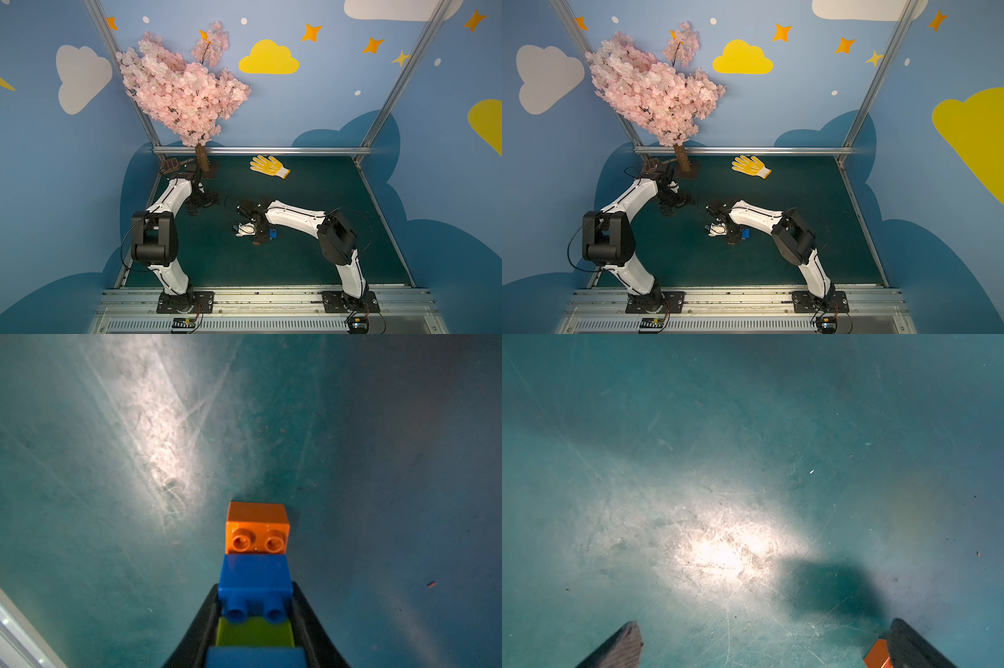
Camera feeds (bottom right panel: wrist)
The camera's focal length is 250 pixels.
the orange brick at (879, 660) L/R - Right.
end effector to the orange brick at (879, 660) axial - 0.094 metres.
